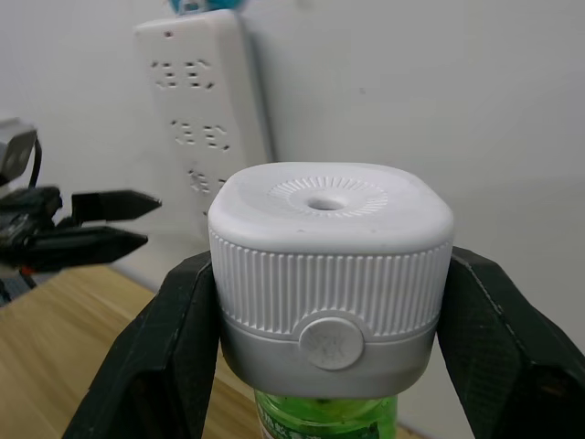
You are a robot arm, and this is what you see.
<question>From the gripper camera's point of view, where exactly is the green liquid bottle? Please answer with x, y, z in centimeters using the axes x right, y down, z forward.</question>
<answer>0.6, 4.5, 8.3</answer>
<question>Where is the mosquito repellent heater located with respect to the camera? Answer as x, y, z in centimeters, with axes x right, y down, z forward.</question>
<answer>0.7, 0.8, 6.7</answer>
